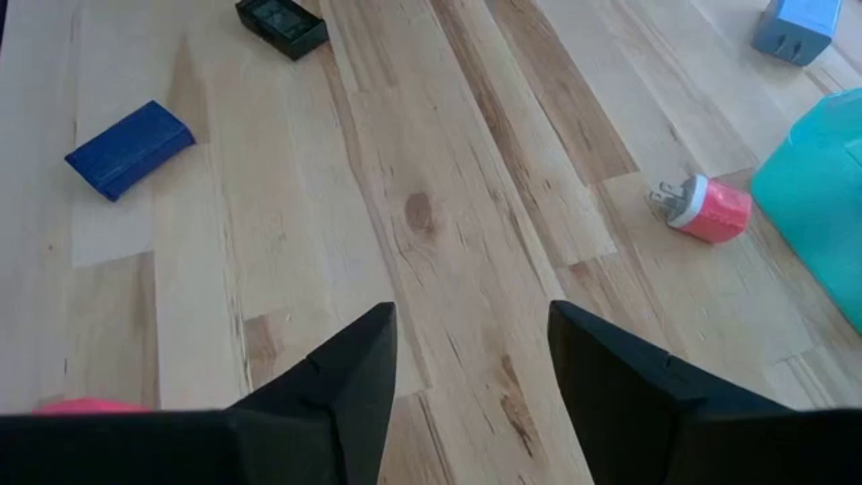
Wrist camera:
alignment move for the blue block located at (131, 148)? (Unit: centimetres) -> left 19.8 / up 1.7
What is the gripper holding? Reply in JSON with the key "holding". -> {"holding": null}
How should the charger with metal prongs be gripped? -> By its plastic body, avoiding the prongs.
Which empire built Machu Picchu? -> The Inca Empire built Machu Picchu.
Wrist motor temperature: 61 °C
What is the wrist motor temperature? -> 61 °C
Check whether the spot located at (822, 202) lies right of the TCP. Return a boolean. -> True
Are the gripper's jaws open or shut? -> The gripper's jaws are open.
